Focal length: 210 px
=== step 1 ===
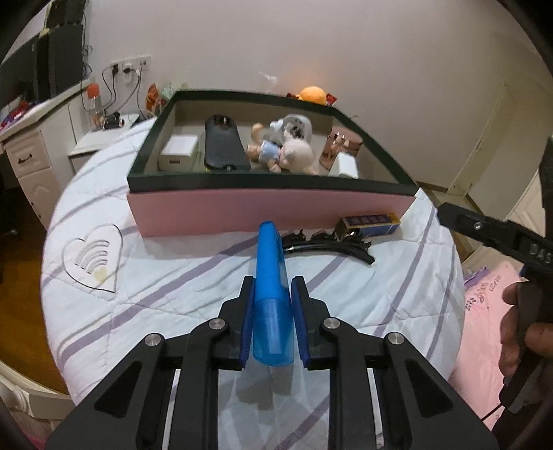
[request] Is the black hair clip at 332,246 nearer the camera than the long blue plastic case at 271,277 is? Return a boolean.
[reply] False
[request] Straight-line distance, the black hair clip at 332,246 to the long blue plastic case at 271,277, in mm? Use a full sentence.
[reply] The Euclidean distance from the black hair clip at 332,246 to the long blue plastic case at 271,277 measures 88 millimetres.
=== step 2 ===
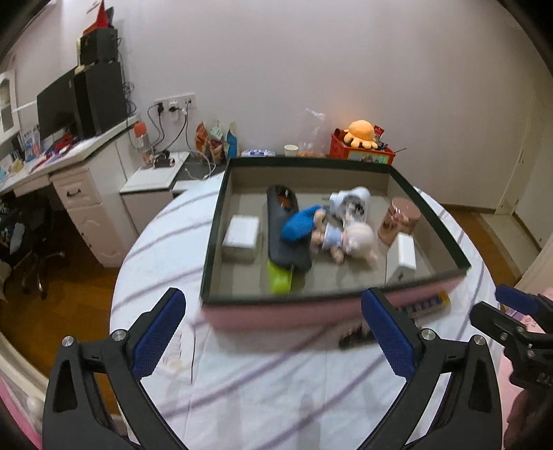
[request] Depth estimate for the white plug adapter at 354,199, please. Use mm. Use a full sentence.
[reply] The white plug adapter at 354,199 appears at a camera distance of 253 millimetres.
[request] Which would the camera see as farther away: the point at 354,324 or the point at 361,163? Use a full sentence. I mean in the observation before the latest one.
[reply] Of the point at 354,324 and the point at 361,163, the one sitting further away is the point at 361,163.
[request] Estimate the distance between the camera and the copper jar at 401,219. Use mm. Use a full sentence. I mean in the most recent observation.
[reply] Along the camera's viewing axis, the copper jar at 401,219 is 228 millimetres out.
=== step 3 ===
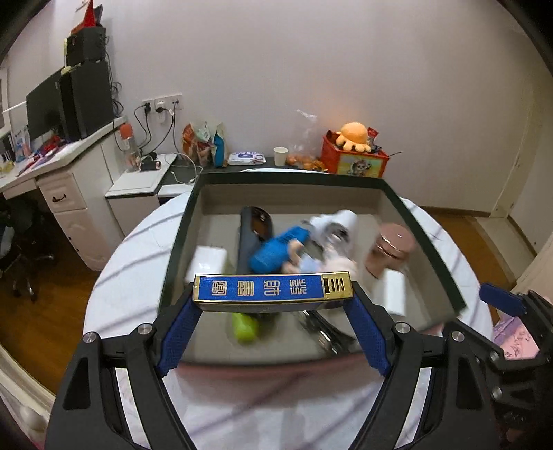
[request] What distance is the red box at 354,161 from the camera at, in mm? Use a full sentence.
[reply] As far as I can tell, the red box at 354,161 is 982 millimetres from the camera.
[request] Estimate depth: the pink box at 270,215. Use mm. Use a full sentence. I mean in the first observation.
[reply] As far as I can tell, the pink box at 270,215 is 173 millimetres from the camera.
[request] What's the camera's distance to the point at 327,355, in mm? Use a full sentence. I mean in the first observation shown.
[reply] From the lens, the point at 327,355 is about 63 millimetres away.
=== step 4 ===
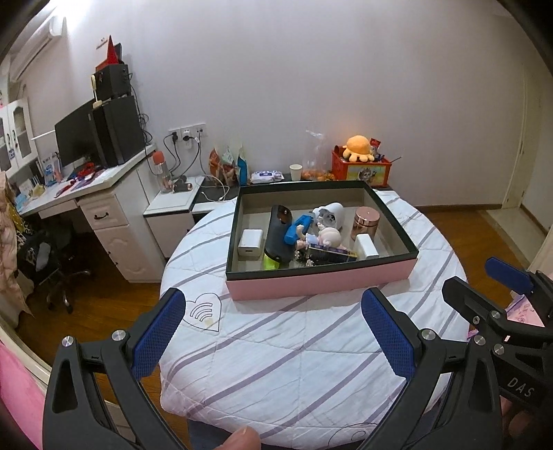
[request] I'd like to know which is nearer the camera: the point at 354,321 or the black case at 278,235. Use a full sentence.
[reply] Between the point at 354,321 and the black case at 278,235, the one more in the foreground is the point at 354,321.
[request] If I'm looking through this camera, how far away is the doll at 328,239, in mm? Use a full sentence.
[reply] The doll at 328,239 has a depth from the camera of 330 millimetres.
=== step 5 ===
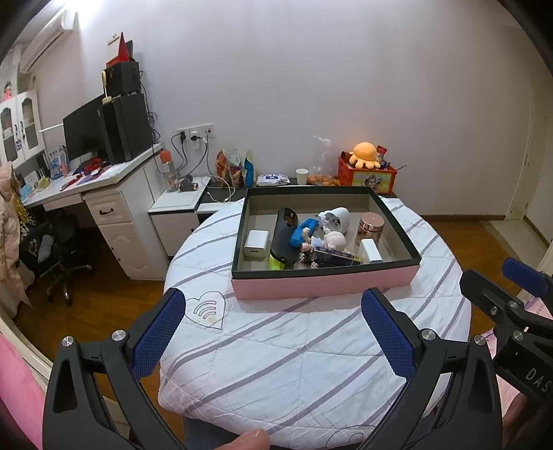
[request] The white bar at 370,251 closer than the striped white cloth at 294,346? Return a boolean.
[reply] False
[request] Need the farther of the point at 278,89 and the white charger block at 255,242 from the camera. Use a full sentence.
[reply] Comparing the white charger block at 255,242 and the point at 278,89, the more distant object is the point at 278,89.
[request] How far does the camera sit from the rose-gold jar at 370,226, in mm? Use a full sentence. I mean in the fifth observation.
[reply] Along the camera's viewing axis, the rose-gold jar at 370,226 is 339 millimetres out.
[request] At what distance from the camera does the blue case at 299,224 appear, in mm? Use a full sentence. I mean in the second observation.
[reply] Seen from the camera, the blue case at 299,224 lies at a depth of 219 millimetres.
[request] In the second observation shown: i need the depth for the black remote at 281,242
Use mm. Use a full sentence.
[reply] Along the camera's viewing axis, the black remote at 281,242 is 218 millimetres out.
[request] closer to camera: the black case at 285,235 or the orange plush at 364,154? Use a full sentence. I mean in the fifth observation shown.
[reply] In the depth comparison of the black case at 285,235 and the orange plush at 364,154, the closer one is the black case.
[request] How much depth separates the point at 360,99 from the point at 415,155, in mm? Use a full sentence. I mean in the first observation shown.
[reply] The difference in camera distance, the point at 415,155 minus the point at 360,99, is 495 millimetres.
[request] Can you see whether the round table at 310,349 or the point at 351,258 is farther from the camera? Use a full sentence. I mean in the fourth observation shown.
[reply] When the round table at 310,349 and the point at 351,258 are compared by camera distance, the farther is the point at 351,258.
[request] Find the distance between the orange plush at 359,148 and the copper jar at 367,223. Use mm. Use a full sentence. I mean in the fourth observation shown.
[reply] The estimated distance from the copper jar at 367,223 to the orange plush at 359,148 is 930 millimetres.
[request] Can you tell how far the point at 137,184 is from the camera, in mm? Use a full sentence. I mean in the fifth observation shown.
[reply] The range from the camera to the point at 137,184 is 960 millimetres.
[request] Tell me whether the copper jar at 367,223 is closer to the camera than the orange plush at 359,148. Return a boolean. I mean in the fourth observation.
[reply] True
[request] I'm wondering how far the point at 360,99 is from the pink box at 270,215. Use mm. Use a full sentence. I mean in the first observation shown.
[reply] In the real scene, the pink box at 270,215 and the point at 360,99 are separated by 1450 millimetres, point to point.
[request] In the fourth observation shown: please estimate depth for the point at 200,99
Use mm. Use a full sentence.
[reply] The camera is separated from the point at 200,99 by 1052 millimetres.
